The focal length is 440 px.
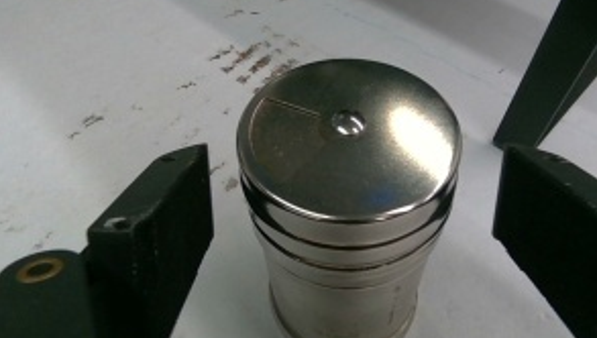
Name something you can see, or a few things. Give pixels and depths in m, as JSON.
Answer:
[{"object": "cylinder", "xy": [347, 133], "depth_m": 0.078}]

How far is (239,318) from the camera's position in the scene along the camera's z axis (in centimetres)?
13.9

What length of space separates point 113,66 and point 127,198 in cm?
16.8

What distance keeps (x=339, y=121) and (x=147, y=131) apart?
132 millimetres

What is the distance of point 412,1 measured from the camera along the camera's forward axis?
24.3 centimetres

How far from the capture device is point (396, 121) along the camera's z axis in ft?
0.259

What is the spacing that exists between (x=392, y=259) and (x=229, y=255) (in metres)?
0.087

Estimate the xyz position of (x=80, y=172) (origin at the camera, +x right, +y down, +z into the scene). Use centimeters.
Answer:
(-8.7, 0.1, 17.9)

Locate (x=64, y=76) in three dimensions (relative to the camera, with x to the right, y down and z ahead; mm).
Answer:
(-114, -46, 218)

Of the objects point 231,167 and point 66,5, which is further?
point 66,5

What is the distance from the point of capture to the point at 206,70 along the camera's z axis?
214 millimetres

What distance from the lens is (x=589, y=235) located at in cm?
6.9

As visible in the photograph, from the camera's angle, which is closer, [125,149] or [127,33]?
[125,149]

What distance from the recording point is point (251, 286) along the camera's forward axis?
14.5cm

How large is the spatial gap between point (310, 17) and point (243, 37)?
0.039m

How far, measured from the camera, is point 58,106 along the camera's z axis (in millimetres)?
204

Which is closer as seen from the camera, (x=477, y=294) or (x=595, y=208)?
(x=595, y=208)

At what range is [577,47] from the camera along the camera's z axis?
0.414ft
